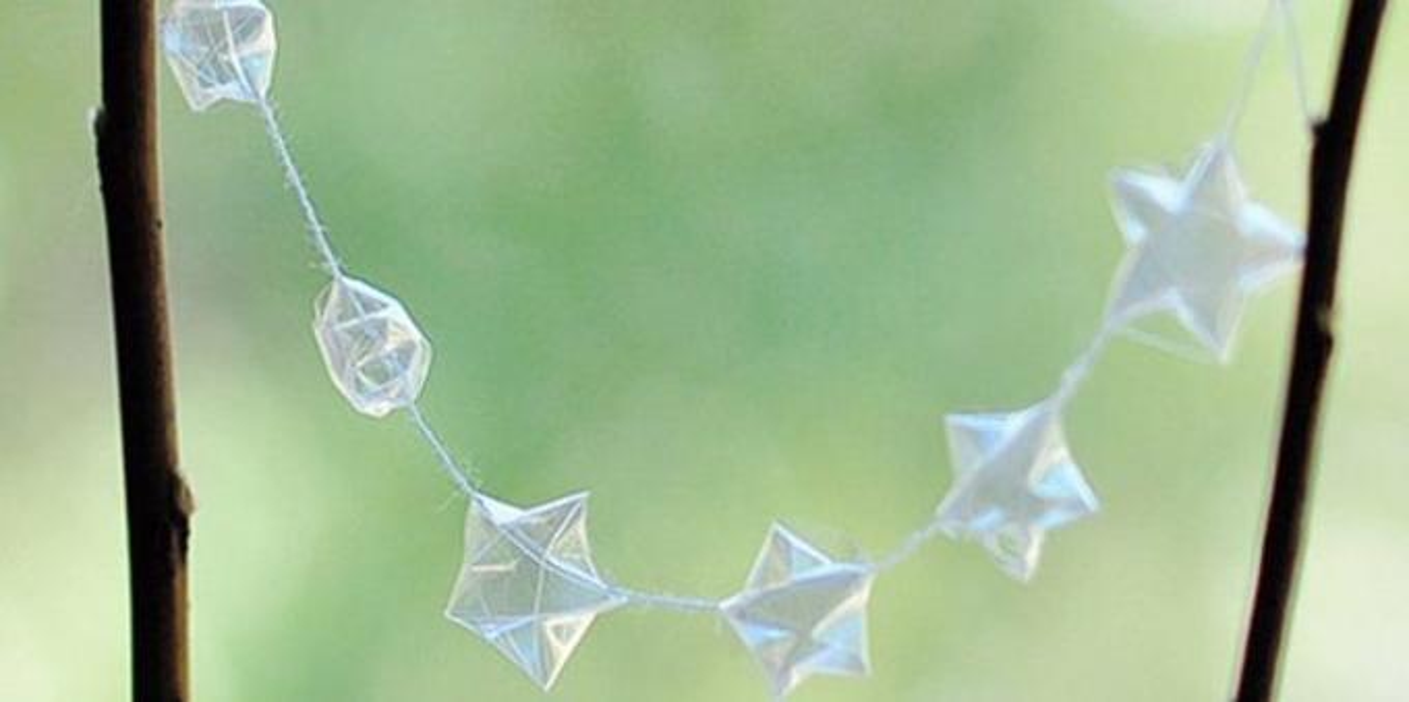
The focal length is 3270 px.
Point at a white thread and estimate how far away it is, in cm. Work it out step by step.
Position in the image: (299, 189)
Opposite edges: (262, 96), (336, 276)
Apparent size = √((336 − 262)² + (276 − 96)²) = 195 px
Actual size ≈ 3.2 cm
Distance from the camera = focal length × actual size / apparent size = 3270 × 3.2 / 195 = 53.7 cm
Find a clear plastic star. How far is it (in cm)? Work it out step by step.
Position in the image: (1196, 247)
Opposite edges: (1165, 172), (1227, 357)
Apparent size = √((1227 − 1165)² + (357 − 172)²) = 195 px
Actual size ≈ 2.8 cm
Distance from the camera = focal length × actual size / apparent size = 3270 × 2.8 / 195 = 47.0 cm
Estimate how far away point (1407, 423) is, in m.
0.678
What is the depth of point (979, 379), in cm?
69.9
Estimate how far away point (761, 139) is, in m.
0.716
